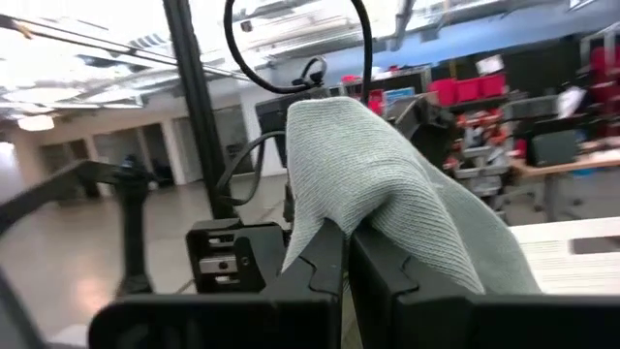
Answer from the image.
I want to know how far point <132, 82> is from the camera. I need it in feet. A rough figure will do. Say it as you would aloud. sixteen feet
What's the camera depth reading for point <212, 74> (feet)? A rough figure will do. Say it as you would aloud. seventeen feet
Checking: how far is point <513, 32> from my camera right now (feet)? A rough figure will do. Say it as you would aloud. fourteen feet
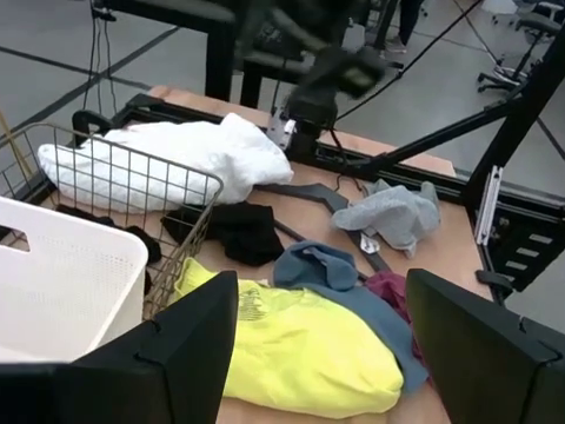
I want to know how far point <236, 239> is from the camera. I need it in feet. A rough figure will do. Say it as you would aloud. two feet
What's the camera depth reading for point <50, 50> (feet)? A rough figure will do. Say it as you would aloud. ten feet
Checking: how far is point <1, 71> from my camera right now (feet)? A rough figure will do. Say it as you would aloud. nine feet
